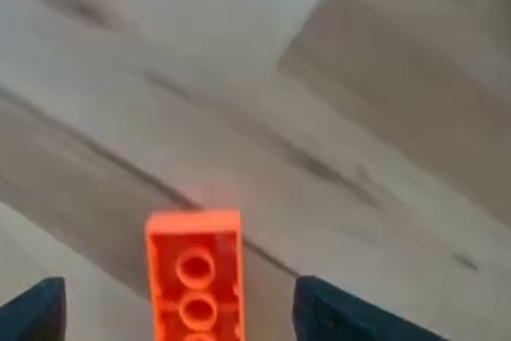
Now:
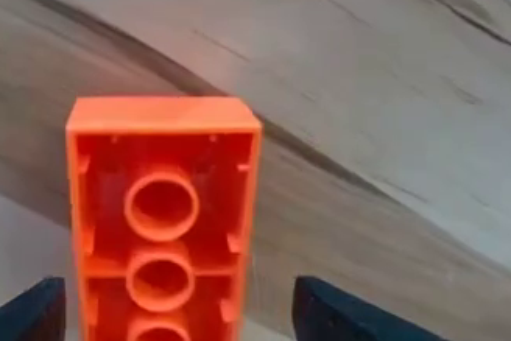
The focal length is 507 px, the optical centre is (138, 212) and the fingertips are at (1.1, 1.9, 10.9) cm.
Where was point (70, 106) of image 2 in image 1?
[147, 219]
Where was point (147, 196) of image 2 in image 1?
[187, 265]
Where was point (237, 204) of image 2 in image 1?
[234, 269]
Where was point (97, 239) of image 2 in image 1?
[162, 289]
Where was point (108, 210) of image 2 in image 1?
[168, 273]
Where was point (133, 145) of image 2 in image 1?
[179, 240]
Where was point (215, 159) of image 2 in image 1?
[219, 247]
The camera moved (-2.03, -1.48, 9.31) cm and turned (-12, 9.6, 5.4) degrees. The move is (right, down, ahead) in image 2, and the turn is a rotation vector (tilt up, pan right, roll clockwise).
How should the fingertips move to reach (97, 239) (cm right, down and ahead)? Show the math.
Match in image 1: (162, 289)
Lens distortion: small
Without the rotation = (162, 289) rotated by (12, -9.6, -5.4) degrees = (79, 184)
Disparity in y = 184 - 239 = -55 px
Pixels from centre = 184 - 212 = -28 px
Depth = (focal length · move down - pixels from centre · move ahead) / disparity = (507 · (-1.48) - (-28) · 9.31) / (-55) = (-750.36 - (-260.68)) / (-55) = -489.68 / (-55) = 8.9 cm
Right of the camera = (x - centre x) · depth / focal length = (97 - 138) · 8.9 / 507 = -0.7 cm
Down from the camera = (y - centre y) · depth / focal length = (239 - 212) · 8.9 / 507 = 0.5 cm
Offset = (right, down, depth) - fingertips = (-0.7, 0.5, 8.9) - (1.1, 1.9, 10.9) = (-1.8, -1.4, -2.0) cm
If I closed now, would that point be between the fingertips? no
